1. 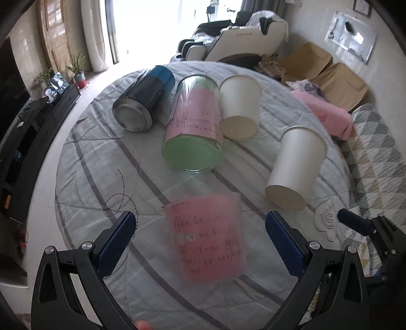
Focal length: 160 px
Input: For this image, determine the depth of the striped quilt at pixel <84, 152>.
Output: 7.2 inches
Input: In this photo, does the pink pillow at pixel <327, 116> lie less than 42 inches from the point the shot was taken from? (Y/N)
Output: Y
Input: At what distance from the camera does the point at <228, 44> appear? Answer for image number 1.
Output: 45.9 inches
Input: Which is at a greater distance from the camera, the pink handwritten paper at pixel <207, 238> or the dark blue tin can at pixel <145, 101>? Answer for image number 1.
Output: The dark blue tin can
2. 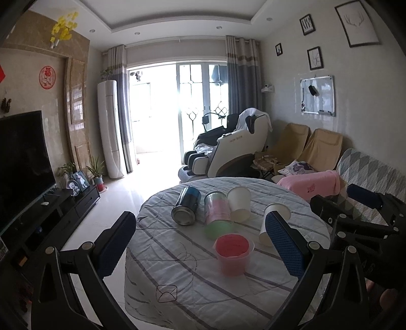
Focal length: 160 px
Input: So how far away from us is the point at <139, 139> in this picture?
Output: 127.9 inches
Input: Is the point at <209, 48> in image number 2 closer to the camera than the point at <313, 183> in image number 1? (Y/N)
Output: N
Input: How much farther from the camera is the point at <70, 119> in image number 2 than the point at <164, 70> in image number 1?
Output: 48.6 inches
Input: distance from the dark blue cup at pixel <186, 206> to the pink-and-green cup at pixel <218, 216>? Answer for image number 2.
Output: 3.5 inches
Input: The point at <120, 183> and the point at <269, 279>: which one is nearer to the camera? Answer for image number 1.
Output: The point at <269, 279>
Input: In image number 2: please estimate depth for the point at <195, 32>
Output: 78.2 inches
